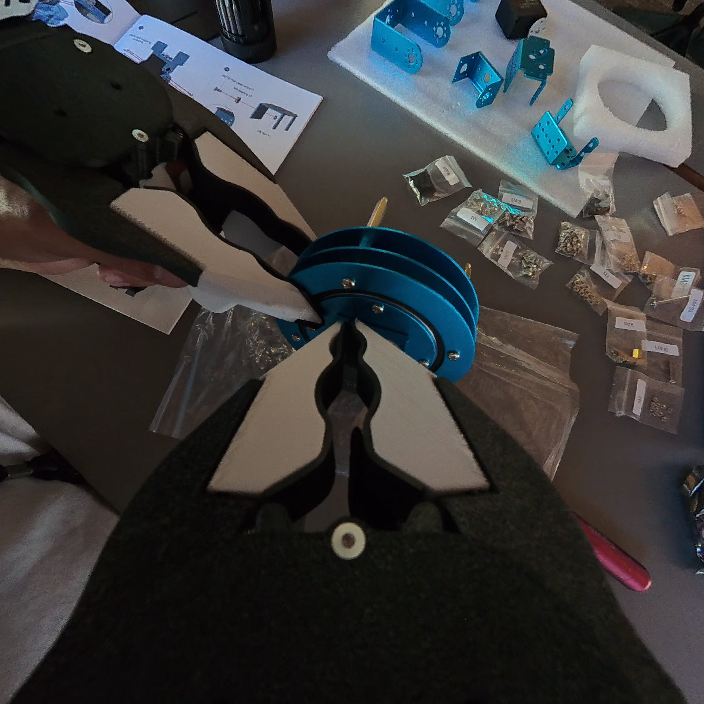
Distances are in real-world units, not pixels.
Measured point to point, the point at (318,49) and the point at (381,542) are 45.7cm apart.
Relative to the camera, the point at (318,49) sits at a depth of 32.4cm.
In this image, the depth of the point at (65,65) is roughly 12.0cm.
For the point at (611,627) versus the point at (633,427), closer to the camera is the point at (611,627).
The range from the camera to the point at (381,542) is 5.1cm.
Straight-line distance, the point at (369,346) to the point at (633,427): 27.3cm.
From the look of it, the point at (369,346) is 11.2cm from the camera.
